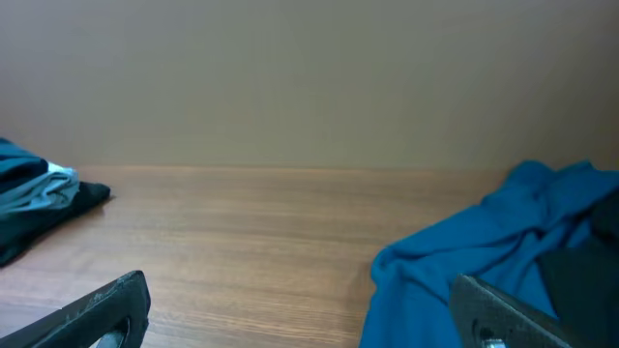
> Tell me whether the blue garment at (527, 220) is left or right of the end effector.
right
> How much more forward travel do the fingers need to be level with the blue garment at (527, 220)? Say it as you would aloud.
two hundred fifty-eight millimetres
